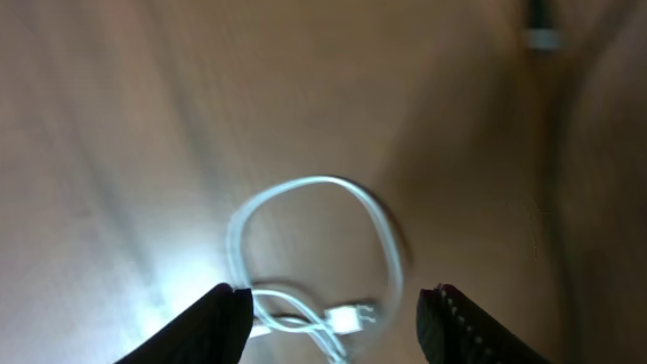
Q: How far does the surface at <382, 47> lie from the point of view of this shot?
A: 0.219 meters
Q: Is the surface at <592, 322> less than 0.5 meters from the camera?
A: yes
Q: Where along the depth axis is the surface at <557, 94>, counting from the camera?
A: 0.218 meters
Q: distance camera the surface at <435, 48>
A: 0.219 meters
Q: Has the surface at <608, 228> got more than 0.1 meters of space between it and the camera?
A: yes
